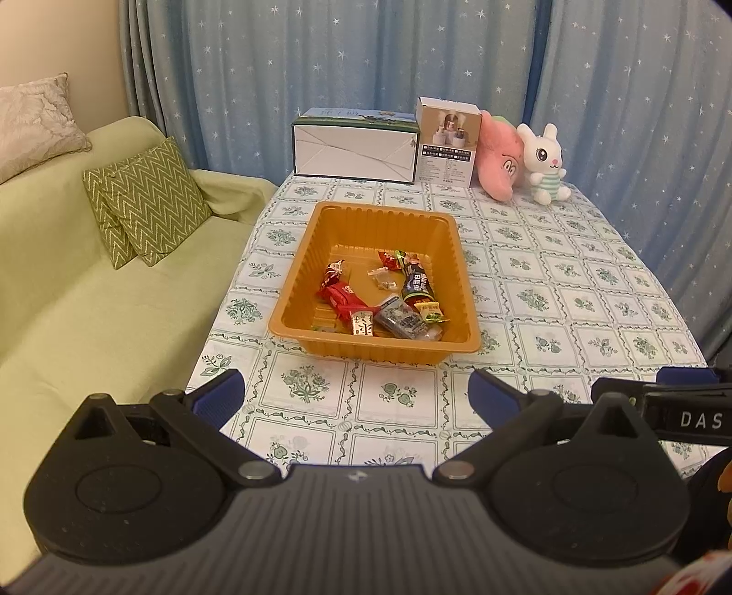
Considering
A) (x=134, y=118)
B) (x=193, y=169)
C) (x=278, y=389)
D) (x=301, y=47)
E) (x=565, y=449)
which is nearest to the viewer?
(x=565, y=449)

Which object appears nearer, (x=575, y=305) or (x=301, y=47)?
(x=575, y=305)

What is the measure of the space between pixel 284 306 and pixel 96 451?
304 millimetres

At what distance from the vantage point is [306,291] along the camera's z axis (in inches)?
16.47

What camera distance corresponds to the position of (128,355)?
2.459 feet

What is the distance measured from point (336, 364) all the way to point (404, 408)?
0.09m

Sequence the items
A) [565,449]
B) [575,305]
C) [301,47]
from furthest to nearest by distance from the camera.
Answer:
[301,47]
[575,305]
[565,449]

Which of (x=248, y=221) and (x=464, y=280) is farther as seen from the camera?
(x=248, y=221)

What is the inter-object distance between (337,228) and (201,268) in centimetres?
67.8

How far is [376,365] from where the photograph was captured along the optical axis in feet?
1.25

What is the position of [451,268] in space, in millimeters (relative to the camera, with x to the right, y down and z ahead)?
(124, -27, 438)

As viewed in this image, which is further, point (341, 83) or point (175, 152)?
point (175, 152)

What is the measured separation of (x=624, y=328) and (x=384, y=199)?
514 millimetres

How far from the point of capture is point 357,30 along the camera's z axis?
802mm

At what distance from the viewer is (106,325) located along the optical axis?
0.81 meters

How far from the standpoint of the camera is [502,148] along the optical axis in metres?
0.69

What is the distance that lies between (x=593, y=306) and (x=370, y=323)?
379 mm

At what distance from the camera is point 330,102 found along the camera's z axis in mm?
980

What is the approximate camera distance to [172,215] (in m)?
1.08

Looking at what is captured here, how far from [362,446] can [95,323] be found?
3.096ft

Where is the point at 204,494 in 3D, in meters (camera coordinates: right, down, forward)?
(-0.028, 0.037, 0.050)

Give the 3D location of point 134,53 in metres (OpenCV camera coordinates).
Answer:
(-0.957, -1.015, 0.964)

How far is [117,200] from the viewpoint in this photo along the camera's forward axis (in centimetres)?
91.5
